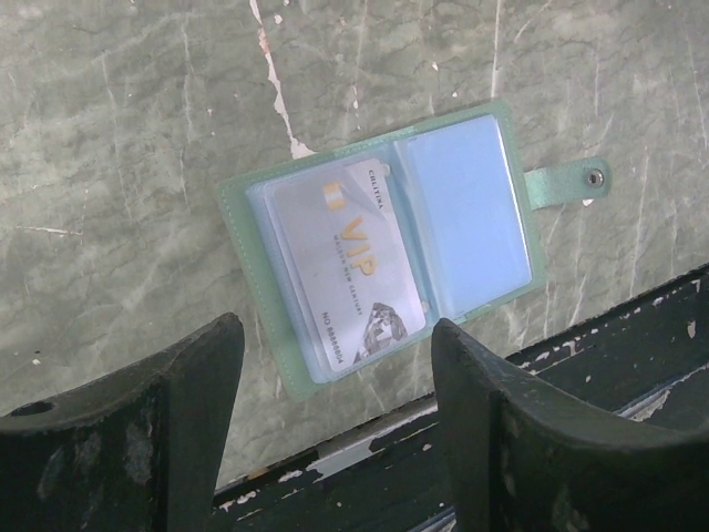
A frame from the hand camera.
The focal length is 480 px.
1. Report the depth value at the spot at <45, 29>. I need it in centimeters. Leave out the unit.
17.9
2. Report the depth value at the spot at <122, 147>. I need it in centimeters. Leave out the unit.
19.1
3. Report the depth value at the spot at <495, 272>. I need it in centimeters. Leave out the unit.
25.2
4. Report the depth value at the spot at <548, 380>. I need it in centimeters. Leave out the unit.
28.4
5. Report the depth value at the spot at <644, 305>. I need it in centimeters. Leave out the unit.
31.3
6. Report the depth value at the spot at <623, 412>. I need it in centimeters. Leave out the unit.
30.5
